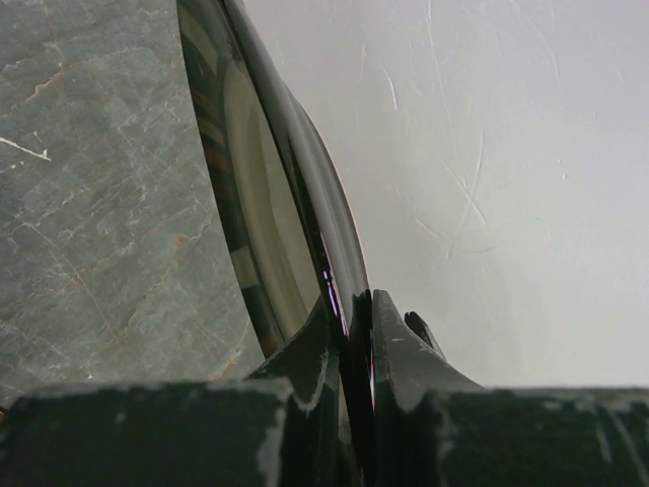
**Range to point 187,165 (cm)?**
49.8 cm

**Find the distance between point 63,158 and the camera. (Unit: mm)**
388 mm

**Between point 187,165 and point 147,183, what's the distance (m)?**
0.057 m

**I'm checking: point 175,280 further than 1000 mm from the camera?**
no

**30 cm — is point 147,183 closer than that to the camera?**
no

